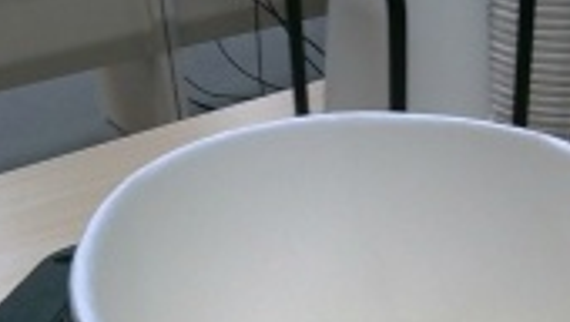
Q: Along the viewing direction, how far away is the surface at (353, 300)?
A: 107 millimetres.
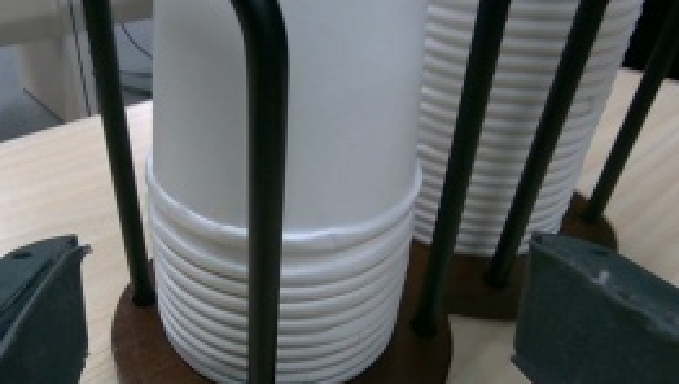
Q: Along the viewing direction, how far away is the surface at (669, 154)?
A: 330 millimetres.
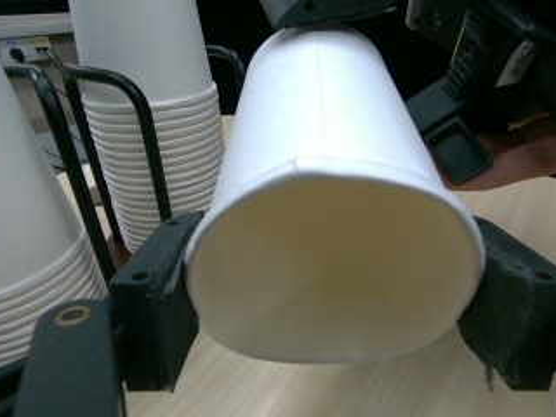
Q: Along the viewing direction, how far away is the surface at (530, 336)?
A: 63 millimetres.
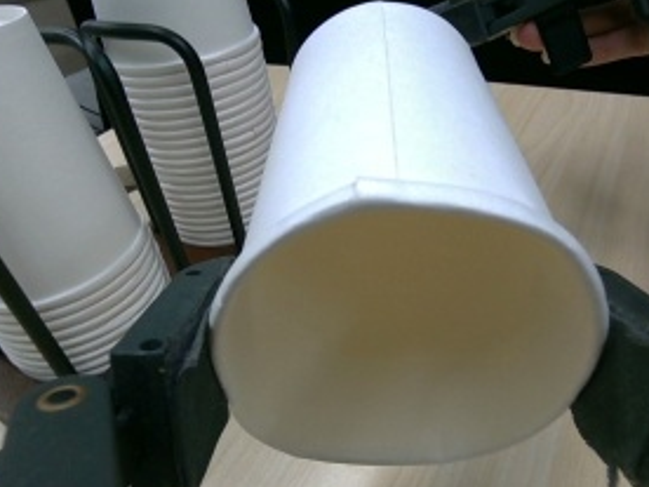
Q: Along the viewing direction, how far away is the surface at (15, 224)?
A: 178 millimetres.
